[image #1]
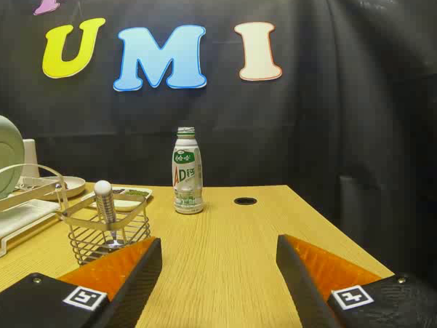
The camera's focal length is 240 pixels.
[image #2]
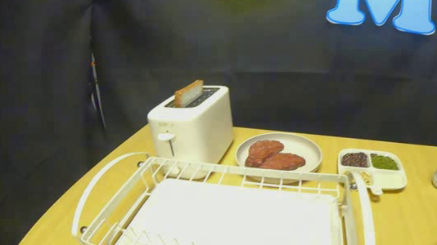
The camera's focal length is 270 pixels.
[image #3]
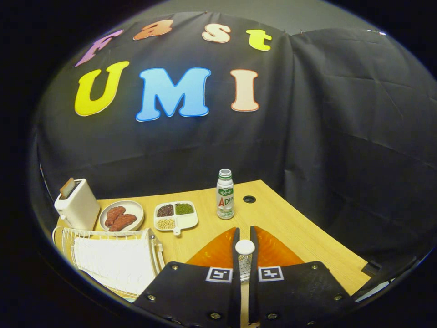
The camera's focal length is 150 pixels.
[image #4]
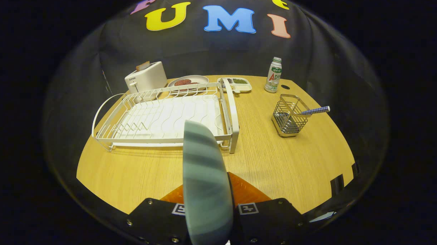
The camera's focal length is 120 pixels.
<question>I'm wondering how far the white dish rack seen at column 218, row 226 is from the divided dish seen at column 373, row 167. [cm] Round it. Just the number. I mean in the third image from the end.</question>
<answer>38</answer>
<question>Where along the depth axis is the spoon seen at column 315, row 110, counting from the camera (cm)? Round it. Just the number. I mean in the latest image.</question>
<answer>20</answer>
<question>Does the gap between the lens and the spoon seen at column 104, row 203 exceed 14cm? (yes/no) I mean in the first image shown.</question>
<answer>yes</answer>
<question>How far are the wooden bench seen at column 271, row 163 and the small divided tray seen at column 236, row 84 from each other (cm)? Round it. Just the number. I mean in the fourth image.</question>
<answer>45</answer>
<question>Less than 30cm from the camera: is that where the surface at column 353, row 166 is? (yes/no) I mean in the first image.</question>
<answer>no</answer>
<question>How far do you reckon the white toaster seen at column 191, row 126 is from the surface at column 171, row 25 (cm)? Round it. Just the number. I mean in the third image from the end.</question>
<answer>51</answer>
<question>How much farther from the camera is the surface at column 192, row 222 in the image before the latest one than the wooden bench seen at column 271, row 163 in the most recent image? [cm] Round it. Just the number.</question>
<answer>23</answer>
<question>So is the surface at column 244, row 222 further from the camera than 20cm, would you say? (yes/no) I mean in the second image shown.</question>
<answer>yes</answer>
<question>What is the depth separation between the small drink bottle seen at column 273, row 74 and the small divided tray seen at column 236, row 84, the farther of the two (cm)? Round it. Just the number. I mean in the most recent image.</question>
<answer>10</answer>
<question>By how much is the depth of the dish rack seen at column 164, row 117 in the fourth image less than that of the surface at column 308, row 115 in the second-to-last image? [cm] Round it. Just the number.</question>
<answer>36</answer>
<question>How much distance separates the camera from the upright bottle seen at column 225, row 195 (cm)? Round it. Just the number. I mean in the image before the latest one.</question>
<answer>45</answer>
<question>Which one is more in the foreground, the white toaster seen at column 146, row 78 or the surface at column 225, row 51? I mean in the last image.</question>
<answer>white toaster seen at column 146, row 78</answer>
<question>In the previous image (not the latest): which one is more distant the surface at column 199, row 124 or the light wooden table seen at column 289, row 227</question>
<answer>surface at column 199, row 124</answer>
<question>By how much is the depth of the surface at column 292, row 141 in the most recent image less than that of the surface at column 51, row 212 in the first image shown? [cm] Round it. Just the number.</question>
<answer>12</answer>
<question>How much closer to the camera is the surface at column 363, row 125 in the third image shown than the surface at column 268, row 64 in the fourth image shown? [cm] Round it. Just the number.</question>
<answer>30</answer>
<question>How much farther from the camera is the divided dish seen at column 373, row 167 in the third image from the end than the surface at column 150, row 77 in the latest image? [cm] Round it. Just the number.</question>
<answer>12</answer>
